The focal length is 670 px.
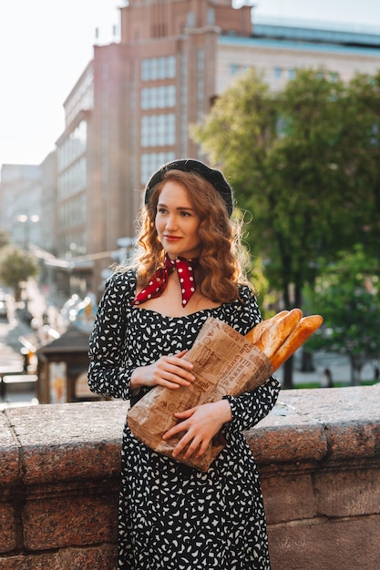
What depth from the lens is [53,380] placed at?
42.2 feet

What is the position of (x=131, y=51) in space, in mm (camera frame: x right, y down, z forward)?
(-5950, -23845, 68062)

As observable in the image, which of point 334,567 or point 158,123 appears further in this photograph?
point 158,123

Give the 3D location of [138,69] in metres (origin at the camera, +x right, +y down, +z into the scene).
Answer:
(-5.26, -21.82, 67.56)

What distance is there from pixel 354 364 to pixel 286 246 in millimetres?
5191

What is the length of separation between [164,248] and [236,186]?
2321 centimetres

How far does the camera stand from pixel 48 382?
42.4 ft

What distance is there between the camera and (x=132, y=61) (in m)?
68.3

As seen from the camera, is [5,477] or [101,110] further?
[101,110]

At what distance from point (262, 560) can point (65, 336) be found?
34.6ft

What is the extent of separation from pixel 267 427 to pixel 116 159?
68.2 metres

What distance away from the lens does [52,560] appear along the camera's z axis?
9.30 feet

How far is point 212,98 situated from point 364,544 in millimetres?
61124

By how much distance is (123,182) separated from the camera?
230 ft

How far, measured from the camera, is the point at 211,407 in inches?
91.2

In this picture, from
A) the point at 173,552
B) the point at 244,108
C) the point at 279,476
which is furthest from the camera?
the point at 244,108

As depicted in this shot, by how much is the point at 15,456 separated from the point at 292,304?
92.8 ft

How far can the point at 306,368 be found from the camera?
1282 inches

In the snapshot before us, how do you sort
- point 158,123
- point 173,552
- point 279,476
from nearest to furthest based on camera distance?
point 173,552 < point 279,476 < point 158,123

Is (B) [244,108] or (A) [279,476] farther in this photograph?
(B) [244,108]

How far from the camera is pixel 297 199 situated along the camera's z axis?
80.9ft

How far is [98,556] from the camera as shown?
9.50ft

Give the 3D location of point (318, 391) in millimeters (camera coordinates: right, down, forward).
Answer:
(793, 661, 4117)
